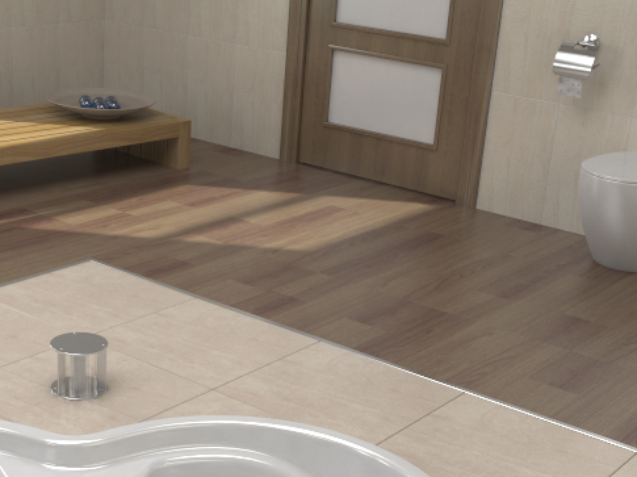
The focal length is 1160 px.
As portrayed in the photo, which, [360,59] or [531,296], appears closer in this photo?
[531,296]

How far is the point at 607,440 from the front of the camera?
2992mm

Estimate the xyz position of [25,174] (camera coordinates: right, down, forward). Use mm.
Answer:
(-1273, -279, 5062)

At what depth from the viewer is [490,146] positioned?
16.3 feet

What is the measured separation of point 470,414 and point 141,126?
2.53 m

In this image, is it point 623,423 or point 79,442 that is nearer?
point 79,442

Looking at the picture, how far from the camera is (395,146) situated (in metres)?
5.26

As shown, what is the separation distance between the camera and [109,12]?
6.12 m

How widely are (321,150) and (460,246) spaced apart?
1.20 m

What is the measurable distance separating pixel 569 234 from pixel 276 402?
2110mm

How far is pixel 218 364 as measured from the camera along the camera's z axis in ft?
10.7

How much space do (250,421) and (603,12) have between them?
8.09ft

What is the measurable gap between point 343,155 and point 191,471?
9.18 ft

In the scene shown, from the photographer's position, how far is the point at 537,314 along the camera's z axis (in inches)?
152

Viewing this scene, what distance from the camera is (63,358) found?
9.76ft

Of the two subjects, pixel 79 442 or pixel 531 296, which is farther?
pixel 531 296

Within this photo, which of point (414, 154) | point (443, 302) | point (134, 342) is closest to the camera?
point (134, 342)

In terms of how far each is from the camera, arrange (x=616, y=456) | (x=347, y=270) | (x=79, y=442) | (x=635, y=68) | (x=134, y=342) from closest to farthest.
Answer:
(x=79, y=442), (x=616, y=456), (x=134, y=342), (x=347, y=270), (x=635, y=68)

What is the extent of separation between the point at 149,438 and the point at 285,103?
2946 millimetres

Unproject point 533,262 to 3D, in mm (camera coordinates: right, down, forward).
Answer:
(804, 91, 4399)

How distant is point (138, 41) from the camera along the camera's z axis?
604 centimetres

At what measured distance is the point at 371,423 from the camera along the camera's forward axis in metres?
2.99

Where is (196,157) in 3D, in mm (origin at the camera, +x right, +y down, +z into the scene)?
(-582, -385, 5578)
